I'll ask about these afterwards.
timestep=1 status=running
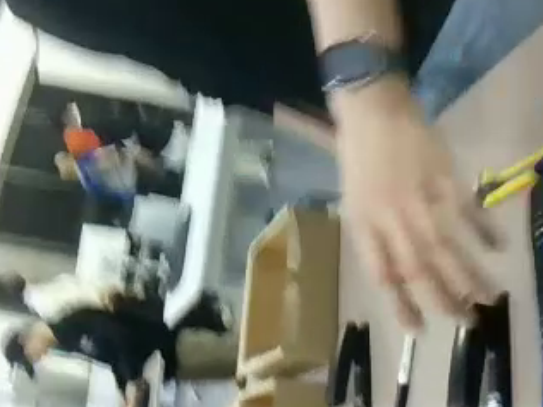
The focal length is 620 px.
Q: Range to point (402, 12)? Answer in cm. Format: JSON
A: {"estimate_cm": 71.5}
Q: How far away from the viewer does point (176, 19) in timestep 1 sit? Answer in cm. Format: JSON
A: {"estimate_cm": 71.7}
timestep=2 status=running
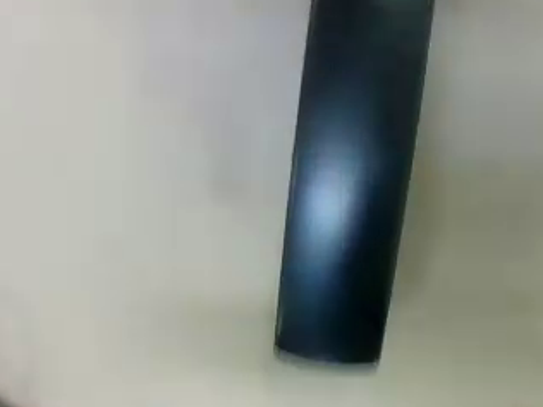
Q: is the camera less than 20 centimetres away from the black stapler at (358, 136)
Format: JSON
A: {"estimate": true}
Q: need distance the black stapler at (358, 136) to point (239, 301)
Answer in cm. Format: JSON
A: {"estimate_cm": 8.8}
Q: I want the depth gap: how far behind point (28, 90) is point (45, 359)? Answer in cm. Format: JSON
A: {"estimate_cm": 3.2}
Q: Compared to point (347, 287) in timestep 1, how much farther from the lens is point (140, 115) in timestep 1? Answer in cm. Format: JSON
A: {"estimate_cm": 404.5}
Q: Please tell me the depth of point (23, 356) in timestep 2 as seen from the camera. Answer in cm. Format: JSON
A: {"estimate_cm": 23.6}
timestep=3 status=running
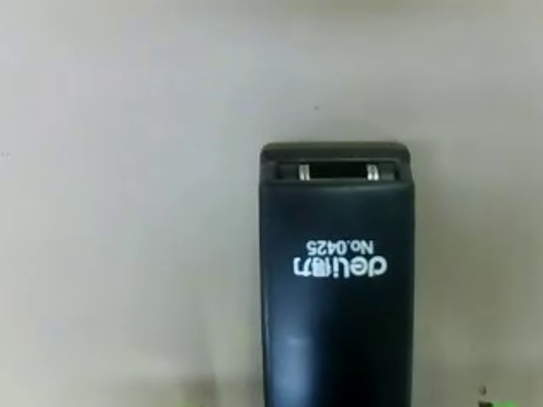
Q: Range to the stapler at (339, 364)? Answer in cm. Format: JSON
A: {"estimate_cm": 11.1}
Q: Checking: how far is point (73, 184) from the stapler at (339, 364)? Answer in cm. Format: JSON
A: {"estimate_cm": 7.8}
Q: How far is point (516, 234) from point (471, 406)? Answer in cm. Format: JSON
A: {"estimate_cm": 5.0}
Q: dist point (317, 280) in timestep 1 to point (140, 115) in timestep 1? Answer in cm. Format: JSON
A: {"estimate_cm": 426.5}
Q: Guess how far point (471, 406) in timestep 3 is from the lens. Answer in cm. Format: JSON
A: {"estimate_cm": 15.5}
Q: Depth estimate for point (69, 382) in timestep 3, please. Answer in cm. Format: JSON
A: {"estimate_cm": 16.1}
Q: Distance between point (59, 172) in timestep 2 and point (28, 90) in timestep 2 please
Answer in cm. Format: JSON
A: {"estimate_cm": 3.1}
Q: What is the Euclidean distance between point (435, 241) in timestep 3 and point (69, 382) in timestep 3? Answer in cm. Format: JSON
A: {"estimate_cm": 10.5}
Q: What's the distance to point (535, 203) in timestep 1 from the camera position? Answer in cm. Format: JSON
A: {"estimate_cm": 41.2}
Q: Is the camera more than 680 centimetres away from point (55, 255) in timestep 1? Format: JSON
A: {"estimate": false}
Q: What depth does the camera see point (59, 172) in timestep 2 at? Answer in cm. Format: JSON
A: {"estimate_cm": 20.9}
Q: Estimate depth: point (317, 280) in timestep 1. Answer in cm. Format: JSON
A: {"estimate_cm": 89.9}
